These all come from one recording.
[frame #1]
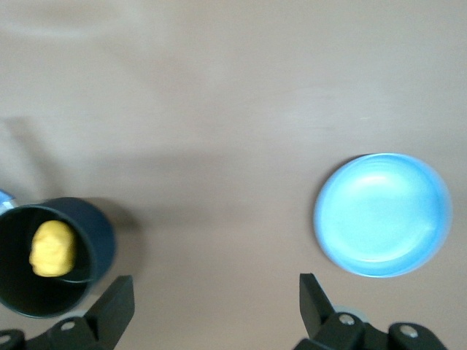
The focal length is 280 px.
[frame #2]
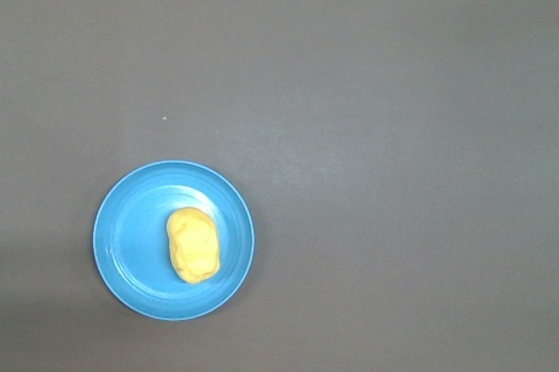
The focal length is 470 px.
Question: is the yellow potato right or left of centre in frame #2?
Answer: left

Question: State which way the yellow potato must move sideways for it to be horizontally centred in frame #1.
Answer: right

